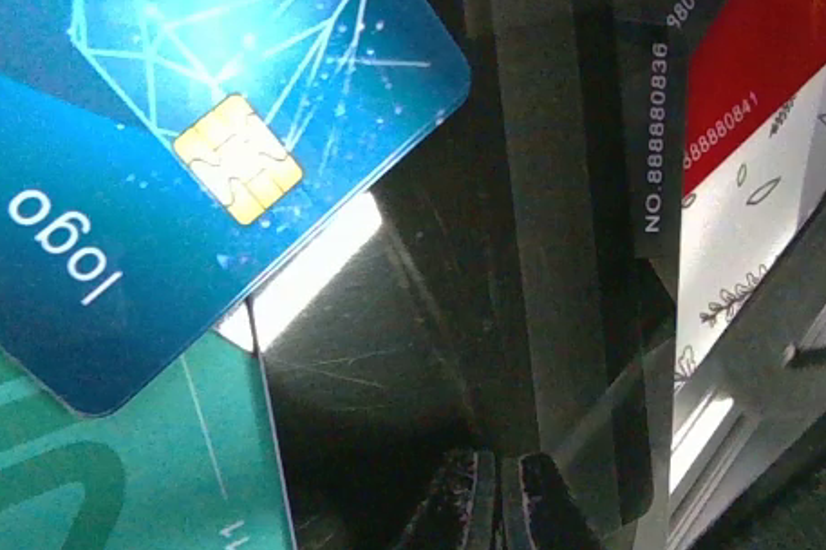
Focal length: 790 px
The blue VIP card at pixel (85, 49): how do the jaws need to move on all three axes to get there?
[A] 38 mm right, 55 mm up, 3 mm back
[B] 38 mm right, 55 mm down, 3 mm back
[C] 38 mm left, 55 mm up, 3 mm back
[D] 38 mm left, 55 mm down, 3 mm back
C
